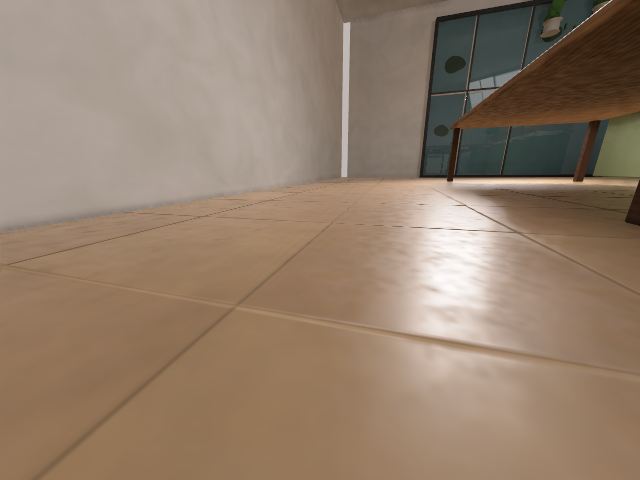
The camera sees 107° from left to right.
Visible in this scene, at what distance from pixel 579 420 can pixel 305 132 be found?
3.474 metres

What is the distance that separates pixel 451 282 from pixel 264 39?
8.684 ft

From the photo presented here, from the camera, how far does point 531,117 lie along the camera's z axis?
8.442 feet

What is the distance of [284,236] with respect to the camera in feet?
2.200

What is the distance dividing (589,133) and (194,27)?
4.206 meters

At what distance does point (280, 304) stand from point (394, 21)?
20.168ft

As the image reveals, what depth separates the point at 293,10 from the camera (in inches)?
103.57

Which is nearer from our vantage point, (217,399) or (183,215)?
(217,399)

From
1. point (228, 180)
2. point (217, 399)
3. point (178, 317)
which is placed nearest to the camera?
point (217, 399)

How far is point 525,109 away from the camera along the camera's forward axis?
7.268 feet

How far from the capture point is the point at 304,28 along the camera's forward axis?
2.954 metres

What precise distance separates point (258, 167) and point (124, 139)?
115.7 centimetres

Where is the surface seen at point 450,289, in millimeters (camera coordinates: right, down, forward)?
(201, 76, 365)

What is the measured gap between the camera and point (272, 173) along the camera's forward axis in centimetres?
243.5

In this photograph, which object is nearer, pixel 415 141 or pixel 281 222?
pixel 281 222

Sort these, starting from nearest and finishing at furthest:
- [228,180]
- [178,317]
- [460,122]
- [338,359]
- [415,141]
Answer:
[338,359], [178,317], [228,180], [460,122], [415,141]

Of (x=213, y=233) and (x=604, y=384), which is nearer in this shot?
(x=604, y=384)

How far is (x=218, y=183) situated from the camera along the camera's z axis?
5.554 feet

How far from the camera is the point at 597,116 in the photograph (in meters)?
2.564

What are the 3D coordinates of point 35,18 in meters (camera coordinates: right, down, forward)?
(-0.961, -0.748, 0.800)

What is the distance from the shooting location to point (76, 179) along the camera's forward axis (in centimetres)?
93.3

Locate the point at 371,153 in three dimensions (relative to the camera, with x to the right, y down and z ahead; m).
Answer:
(1.146, -1.925, 5.270)

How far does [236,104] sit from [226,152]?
1.324ft
